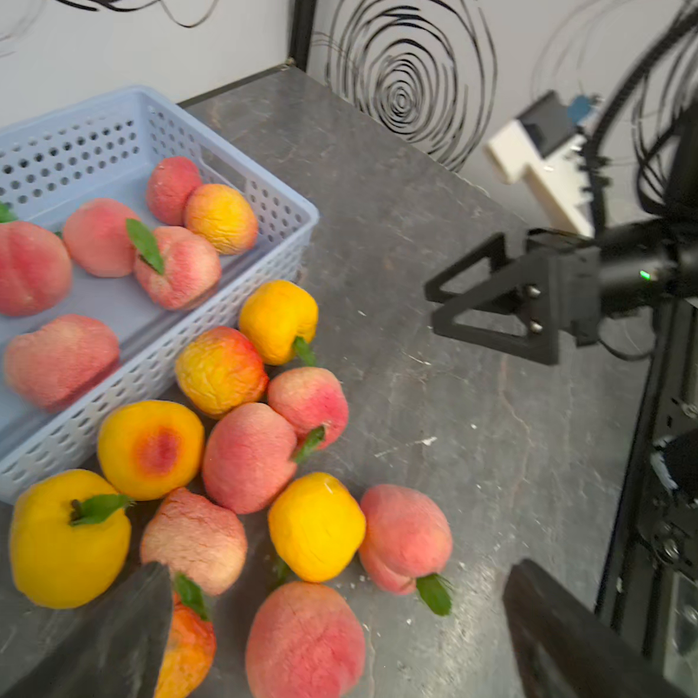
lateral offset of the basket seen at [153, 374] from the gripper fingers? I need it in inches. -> left by 5.7 in
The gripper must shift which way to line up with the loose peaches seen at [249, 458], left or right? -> left
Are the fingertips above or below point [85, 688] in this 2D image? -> above
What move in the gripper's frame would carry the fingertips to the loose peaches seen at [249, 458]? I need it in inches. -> left by 2.3 in, down by 3.7 in, forward by 5.9 in
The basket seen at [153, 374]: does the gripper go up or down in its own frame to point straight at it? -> down
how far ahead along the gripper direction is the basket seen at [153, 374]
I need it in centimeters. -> approx. 21.1 cm
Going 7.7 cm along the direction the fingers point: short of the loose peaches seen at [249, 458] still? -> yep
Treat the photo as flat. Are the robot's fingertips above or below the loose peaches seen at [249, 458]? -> below
